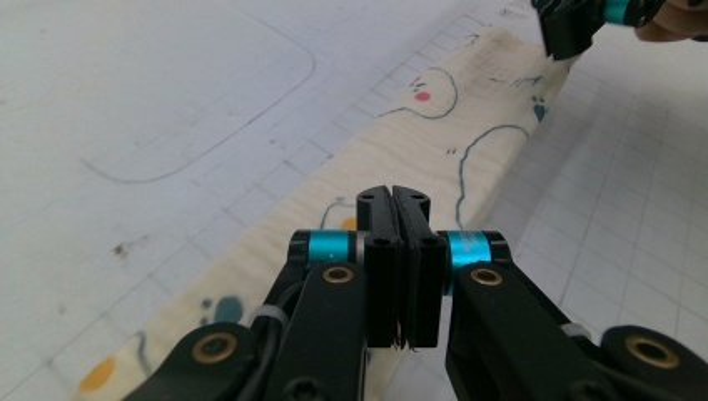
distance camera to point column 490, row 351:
6 cm
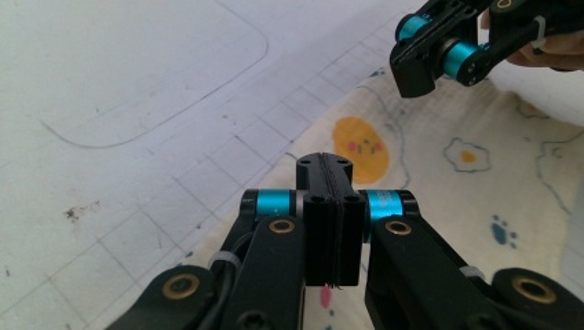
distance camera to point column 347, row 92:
20 cm
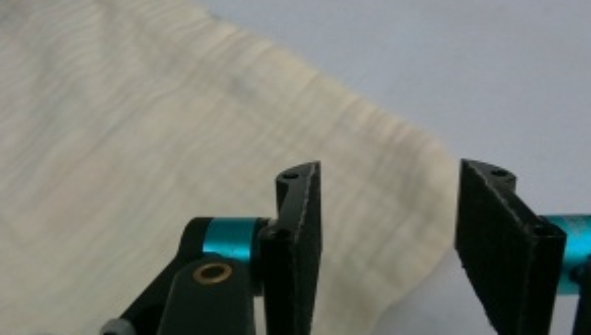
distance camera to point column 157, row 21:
25 cm
